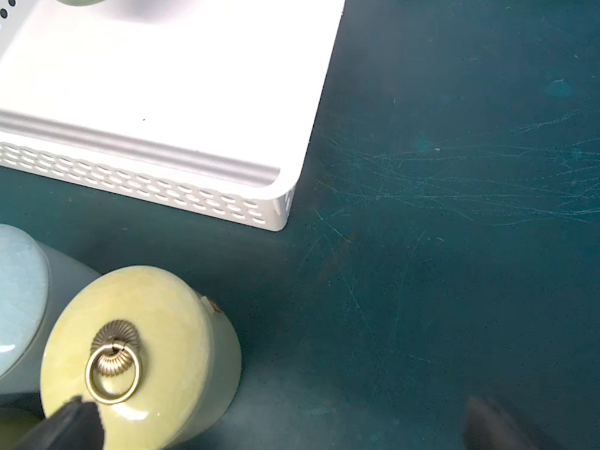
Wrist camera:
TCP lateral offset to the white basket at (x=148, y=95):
0.117 metres left
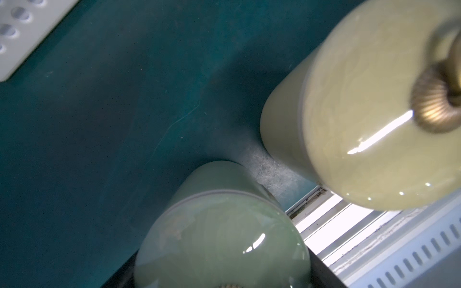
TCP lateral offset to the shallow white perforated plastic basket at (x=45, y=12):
0.126 metres left
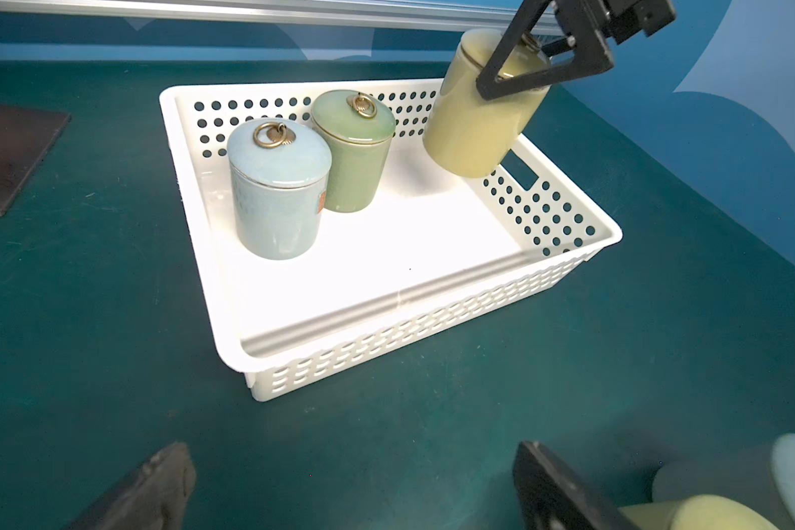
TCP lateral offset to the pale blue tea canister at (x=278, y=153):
0.055 metres left
